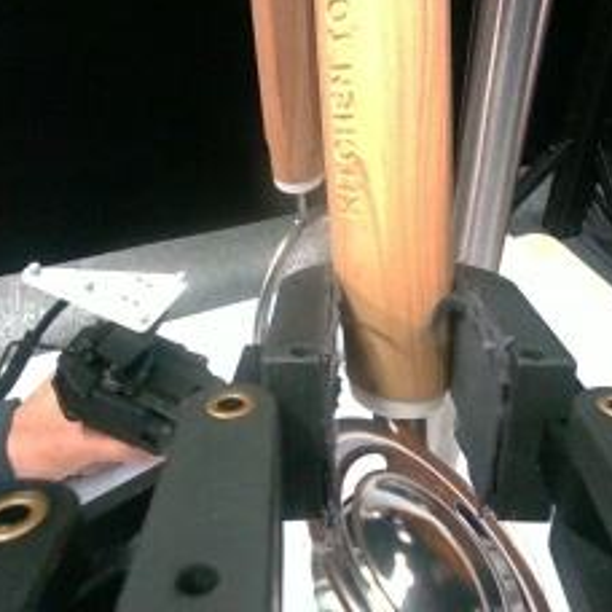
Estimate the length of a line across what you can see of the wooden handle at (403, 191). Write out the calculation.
Actual size: about 2.0 cm
Edge pixels: (327, 194), (448, 190)
Size in the image = sqrt((448 - 327)^2 + (194 - 190)^2) = 121 px
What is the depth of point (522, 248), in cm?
60.4
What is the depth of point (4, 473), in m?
0.359
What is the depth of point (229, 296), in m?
1.365
